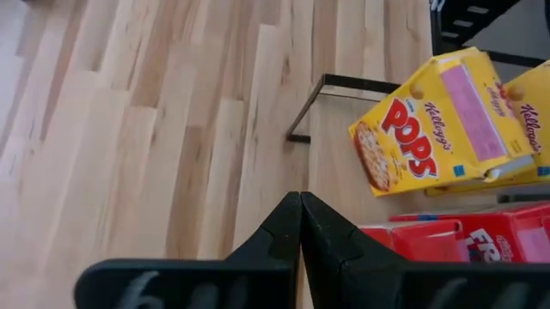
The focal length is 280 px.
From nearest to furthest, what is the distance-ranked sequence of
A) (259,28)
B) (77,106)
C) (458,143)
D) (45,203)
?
1. (458,143)
2. (45,203)
3. (77,106)
4. (259,28)

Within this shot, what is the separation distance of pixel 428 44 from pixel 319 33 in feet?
0.692

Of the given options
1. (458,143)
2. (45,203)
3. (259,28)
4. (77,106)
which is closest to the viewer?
(458,143)

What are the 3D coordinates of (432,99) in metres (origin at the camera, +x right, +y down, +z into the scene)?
(0.098, -0.036, 0.173)

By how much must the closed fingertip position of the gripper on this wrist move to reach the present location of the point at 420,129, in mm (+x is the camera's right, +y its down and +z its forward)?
(88, -38, 79)

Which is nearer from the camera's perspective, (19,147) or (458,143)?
(458,143)

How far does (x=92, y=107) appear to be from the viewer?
0.393 metres

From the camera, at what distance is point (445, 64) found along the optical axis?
6.41 inches

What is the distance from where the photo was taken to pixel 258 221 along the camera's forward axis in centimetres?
39.3

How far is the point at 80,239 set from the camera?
0.353 metres

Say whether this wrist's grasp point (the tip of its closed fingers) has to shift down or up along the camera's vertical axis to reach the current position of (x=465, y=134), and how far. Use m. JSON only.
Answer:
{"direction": "up", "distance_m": 0.032}

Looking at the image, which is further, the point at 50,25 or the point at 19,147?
the point at 50,25

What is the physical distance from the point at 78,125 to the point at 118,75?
91 millimetres

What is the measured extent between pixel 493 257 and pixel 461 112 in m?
0.085

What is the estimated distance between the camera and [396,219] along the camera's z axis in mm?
254

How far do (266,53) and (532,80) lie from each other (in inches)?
13.83

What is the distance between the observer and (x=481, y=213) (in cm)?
16.5

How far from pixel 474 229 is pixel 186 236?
0.323 m

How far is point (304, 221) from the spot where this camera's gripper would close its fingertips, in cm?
2.2

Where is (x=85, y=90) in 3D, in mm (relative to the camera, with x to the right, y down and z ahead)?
(-276, -96, 397)

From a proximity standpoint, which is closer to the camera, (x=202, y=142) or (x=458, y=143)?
(x=458, y=143)

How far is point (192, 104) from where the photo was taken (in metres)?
0.417

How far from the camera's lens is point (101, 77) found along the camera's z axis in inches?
15.96

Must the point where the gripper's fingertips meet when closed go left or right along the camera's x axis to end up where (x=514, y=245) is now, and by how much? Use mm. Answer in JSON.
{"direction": "right", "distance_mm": 115}

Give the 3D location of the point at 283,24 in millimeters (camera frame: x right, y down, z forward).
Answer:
(11, -227, 475)

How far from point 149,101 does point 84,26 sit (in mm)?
158

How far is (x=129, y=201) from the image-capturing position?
37.3 cm
